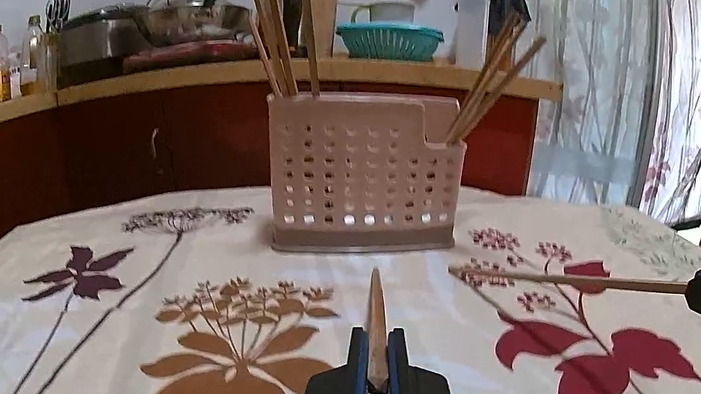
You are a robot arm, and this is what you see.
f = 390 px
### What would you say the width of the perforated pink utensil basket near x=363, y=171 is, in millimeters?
180 millimeters

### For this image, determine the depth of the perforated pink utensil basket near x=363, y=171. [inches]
13.6 inches

